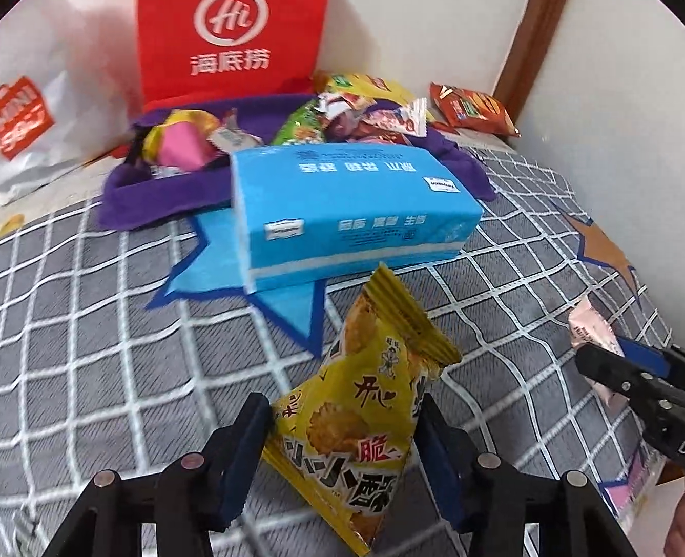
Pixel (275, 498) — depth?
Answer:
11 centimeters
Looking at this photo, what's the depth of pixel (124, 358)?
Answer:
14 centimeters
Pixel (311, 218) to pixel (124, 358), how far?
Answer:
13 centimeters
